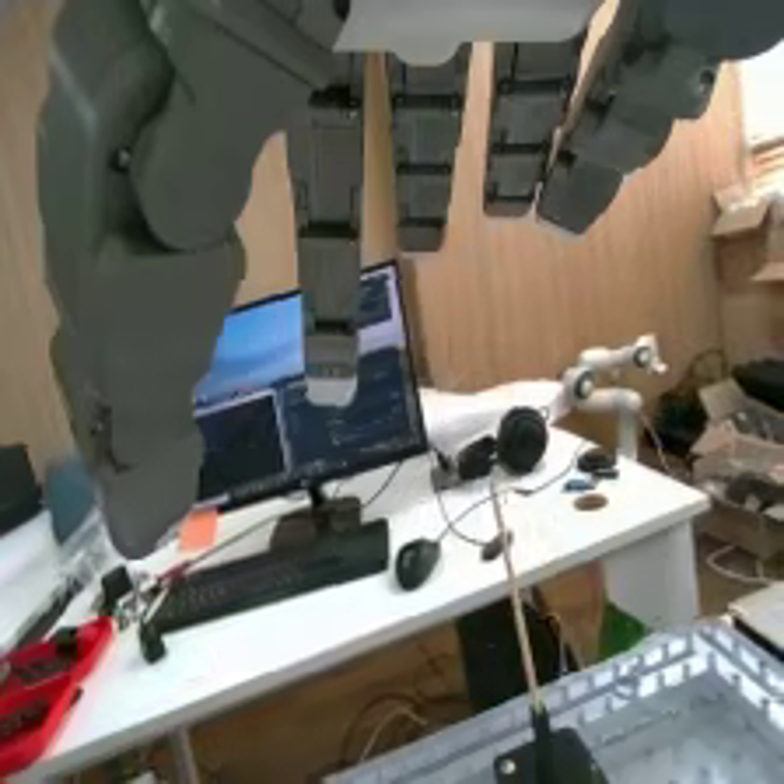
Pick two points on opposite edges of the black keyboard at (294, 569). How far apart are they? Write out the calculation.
Real span ≈ 42.3 cm
Edges: (163, 607), (385, 544)
Span in the image = √((385 − 163)² + (607 − 544)²) = 231 px
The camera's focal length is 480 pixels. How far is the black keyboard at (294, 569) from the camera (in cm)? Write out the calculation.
Depth = focal length × real span ÷ span in the image = 480 × 42.3 ÷ 231 = 87.9 cm
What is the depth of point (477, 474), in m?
1.07
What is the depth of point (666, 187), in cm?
290.5
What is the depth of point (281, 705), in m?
1.83
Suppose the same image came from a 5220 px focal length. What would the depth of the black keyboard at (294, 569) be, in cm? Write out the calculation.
Depth = focal length × real span ÷ span in the image = 5220 × 42.3 ÷ 231 = 955.9 cm
